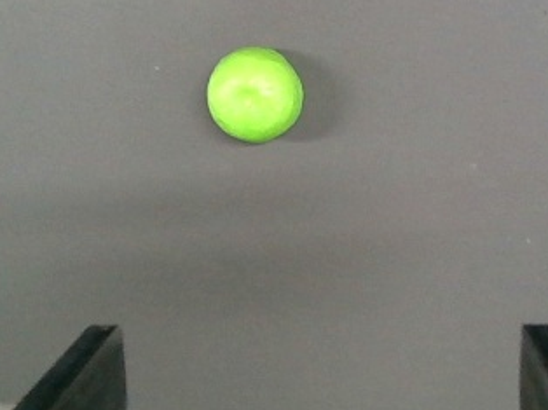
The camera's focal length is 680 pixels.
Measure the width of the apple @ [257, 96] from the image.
Approximately 7.8 centimetres.
